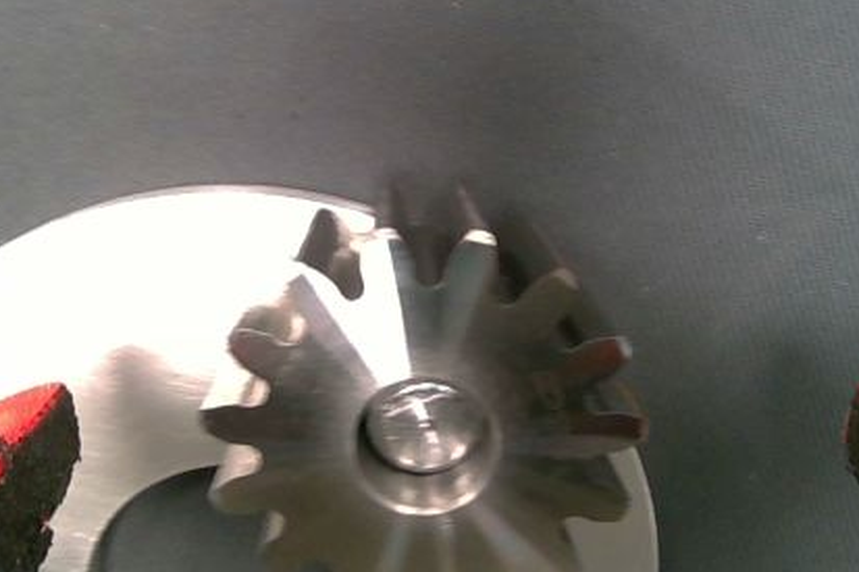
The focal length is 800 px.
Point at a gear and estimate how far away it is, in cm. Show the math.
Location: (421, 419)
Endpoints: (270, 305), (565, 518)
Apparent size = sqrt((565 - 270)**2 + (518 - 305)**2) = 364 px
True size ~ 4.1 cm
Depth = focal length * true size / apparent size = 800 * 4.1 / 364 = 9.0 cm
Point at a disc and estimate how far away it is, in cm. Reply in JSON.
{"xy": [117, 302], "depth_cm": 11.6}
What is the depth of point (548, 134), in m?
0.12
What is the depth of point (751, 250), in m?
0.12
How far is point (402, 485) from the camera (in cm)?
9.0
